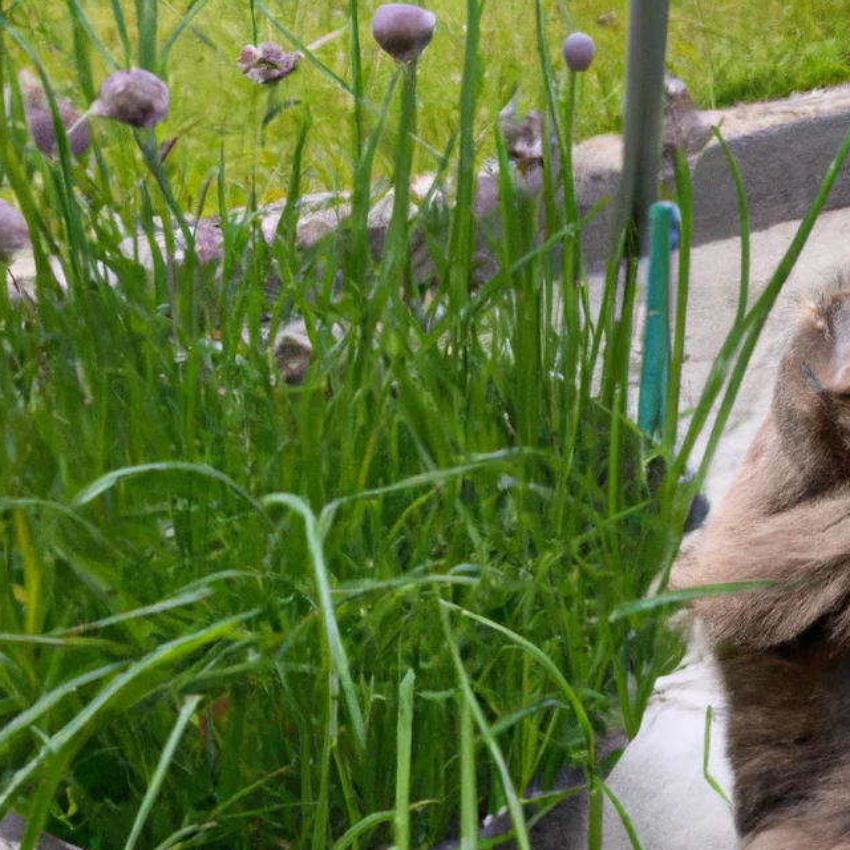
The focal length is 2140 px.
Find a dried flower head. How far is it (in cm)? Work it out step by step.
Location: (47, 121)
Opposite edges: (17, 75), (81, 153)
Apparent span = sqrt((81 - 17)^2 + (153 - 75)^2) = 101 px
True span ≈ 3.8 cm
Depth = focal length * true span / apparent span = 2140 * 3.8 / 101 = 80.5 cm
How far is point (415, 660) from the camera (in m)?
0.782
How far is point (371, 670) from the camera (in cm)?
77.5
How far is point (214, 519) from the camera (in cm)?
79.0
